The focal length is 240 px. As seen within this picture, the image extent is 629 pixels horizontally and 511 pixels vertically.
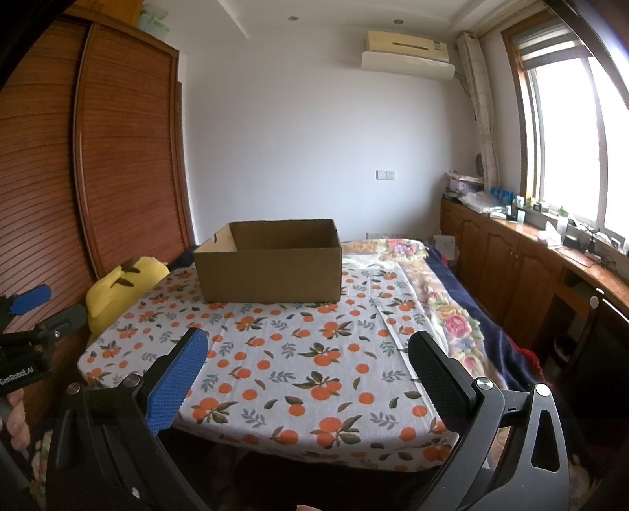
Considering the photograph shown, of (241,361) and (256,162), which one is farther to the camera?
(256,162)

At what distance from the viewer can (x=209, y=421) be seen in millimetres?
241

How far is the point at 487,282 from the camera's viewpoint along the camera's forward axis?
1.378 metres

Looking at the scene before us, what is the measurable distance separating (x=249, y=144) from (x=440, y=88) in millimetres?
1975

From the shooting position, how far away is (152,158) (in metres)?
0.990

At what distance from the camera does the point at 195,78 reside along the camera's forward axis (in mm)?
1782

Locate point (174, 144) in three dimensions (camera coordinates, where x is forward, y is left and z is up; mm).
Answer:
(1149, 783, 680)

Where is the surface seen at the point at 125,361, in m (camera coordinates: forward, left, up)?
(0.316, 0.330, -0.183)

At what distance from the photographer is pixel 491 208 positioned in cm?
137.4

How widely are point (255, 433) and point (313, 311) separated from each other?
0.278m

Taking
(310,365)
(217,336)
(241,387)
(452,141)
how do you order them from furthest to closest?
(452,141), (217,336), (310,365), (241,387)

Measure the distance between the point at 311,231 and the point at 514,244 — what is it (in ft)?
4.254

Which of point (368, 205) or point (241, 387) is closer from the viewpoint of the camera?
point (241, 387)

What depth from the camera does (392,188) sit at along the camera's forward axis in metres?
2.114

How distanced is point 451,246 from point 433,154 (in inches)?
35.27

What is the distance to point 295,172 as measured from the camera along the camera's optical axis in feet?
7.026

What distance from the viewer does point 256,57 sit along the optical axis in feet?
5.538

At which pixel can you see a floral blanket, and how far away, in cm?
(452, 315), 81.1 cm
